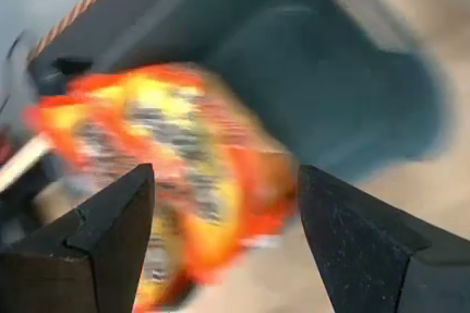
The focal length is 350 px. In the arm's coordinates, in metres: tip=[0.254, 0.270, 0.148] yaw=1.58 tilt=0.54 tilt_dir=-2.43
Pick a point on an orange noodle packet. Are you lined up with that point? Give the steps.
Orange noodle packet: at (173, 172)
Spot straight below the gripper: (279, 161)
Error right in the image ≈ -0.045 m
Error up in the image ≈ -0.003 m
Image right, in the arm's axes = (cos(yaw), sin(yaw)) = (cos(1.58), sin(1.58)) = (-0.009, 1.000)
Image up, in the arm's axes = (-sin(yaw), cos(yaw)) = (-1.000, -0.009)
Move = error right · image right + error up · image up = -0.045 · (-0.009, 1.000) + (-0.003) · (-1.000, -0.009) = (0.003, -0.045) m
Goal = tip + move = (0.254, 0.270) + (0.003, -0.045) = (0.257, 0.225) m
Distance to move = √(0.003² + (-0.045)²) = 0.045 m
Lined up (within 0.02 m)? 0.045 ≥ 0.02, so no
